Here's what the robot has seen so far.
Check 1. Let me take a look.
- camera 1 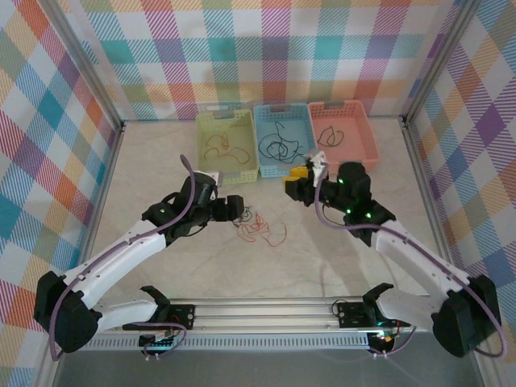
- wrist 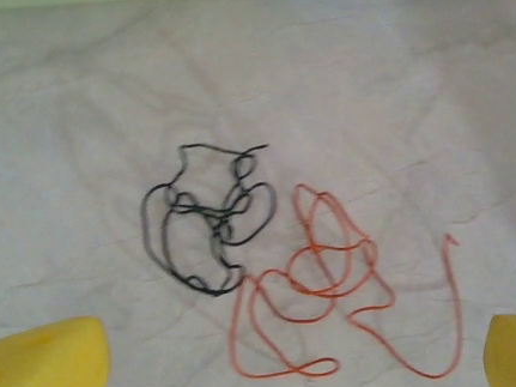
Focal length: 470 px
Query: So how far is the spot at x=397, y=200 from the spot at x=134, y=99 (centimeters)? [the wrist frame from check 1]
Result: approximately 17.3 centimetres
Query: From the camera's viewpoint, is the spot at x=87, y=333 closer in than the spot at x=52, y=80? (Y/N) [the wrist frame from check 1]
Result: Y
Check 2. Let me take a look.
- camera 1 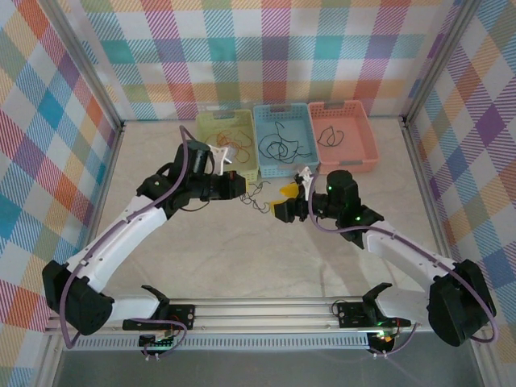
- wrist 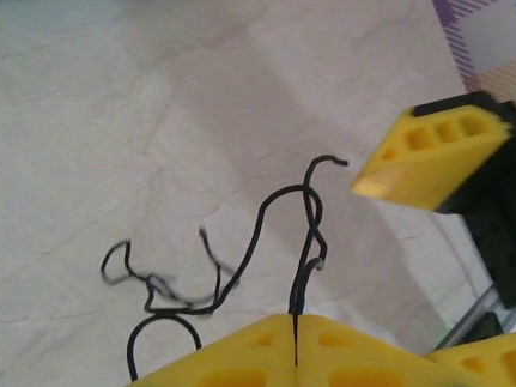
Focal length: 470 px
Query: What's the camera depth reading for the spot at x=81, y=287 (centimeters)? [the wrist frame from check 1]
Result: approximately 23.9 centimetres
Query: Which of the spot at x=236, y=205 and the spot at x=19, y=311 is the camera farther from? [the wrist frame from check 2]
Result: the spot at x=236, y=205
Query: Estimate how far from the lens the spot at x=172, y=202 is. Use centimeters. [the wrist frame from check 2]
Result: approximately 35.8 centimetres
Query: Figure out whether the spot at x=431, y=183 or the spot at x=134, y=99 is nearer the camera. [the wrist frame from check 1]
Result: the spot at x=134, y=99
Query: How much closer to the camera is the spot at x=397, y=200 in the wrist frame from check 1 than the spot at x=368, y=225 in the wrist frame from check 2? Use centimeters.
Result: 17.4 centimetres
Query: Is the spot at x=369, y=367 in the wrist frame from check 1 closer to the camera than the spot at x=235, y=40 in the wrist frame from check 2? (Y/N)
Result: Y
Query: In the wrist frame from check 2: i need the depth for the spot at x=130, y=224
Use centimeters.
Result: approximately 33.7 centimetres
